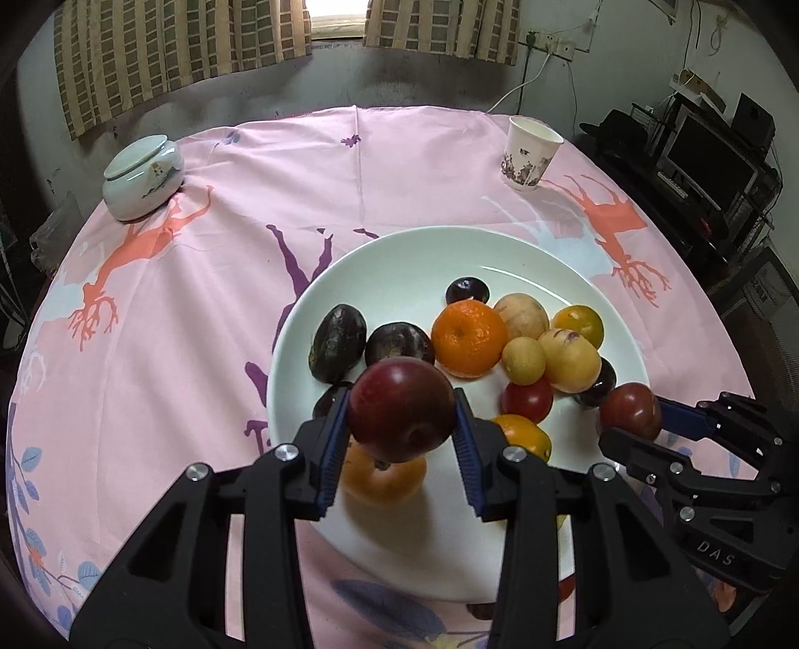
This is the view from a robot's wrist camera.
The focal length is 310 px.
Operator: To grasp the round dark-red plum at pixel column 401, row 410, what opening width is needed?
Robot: 39 mm
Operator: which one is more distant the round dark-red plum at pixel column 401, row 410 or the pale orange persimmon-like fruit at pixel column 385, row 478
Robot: the pale orange persimmon-like fruit
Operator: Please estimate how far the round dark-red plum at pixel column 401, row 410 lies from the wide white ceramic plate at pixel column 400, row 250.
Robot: 155 mm
